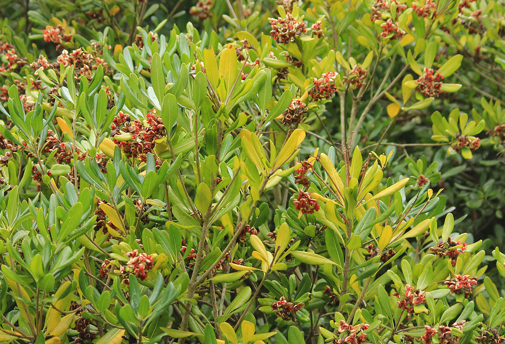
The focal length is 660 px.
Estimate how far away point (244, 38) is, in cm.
120.6
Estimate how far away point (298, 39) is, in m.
1.099
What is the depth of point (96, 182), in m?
0.868
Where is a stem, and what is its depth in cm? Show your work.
Position in the image: (252, 299)
Opposite edges: (235, 330), (269, 268)
Apparent span = sqrt((269 - 235)^2 + (330 - 268)^2) = 71 px
Real span: about 9.8 cm
Distance from the camera = focal length * real span / apparent span = 660 * 9.8 / 71 = 91.1 cm
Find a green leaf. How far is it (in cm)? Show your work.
Position in the image: (158, 76)
Opposite edges: (155, 53), (160, 101)
Apparent span = sqrt((160 - 155)^2 + (101 - 53)^2) = 48 px
Real span: about 6.0 cm
Distance from the camera = focal length * real span / apparent span = 660 * 6.0 / 48 = 82.5 cm
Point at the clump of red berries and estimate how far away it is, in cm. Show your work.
Position in the image: (138, 135)
Opposite edges: (111, 128), (164, 137)
Apparent span = sqrt((164 - 111)^2 + (137 - 128)^2) = 54 px
Real span: about 7.0 cm
Distance from the camera = focal length * real span / apparent span = 660 * 7.0 / 54 = 85.6 cm
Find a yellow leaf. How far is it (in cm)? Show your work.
Position in the image: (229, 66)
Opposite edges: (228, 44), (229, 92)
Apparent span = sqrt((229 - 228)^2 + (92 - 44)^2) = 48 px
Real span: about 6.1 cm
Distance from the camera = focal length * real span / apparent span = 660 * 6.1 / 48 = 83.9 cm
